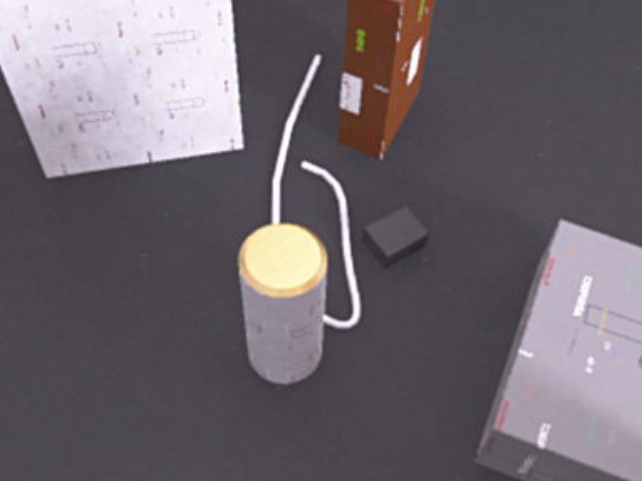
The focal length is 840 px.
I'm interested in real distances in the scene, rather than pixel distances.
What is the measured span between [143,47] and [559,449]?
394 millimetres

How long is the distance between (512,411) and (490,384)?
81 millimetres

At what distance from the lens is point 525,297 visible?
650 mm

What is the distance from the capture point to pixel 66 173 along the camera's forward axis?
2.298ft

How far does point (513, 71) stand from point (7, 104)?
0.451 metres

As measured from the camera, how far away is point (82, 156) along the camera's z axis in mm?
688

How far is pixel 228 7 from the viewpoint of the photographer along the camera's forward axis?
0.596m

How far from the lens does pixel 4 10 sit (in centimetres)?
55.9

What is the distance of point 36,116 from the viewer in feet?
2.104

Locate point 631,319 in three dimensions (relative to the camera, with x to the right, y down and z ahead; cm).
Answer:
(21.4, 5.4, 56.7)

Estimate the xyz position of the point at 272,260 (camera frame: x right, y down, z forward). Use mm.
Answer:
(-29, 12, 505)

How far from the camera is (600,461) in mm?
511

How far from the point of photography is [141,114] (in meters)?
0.664
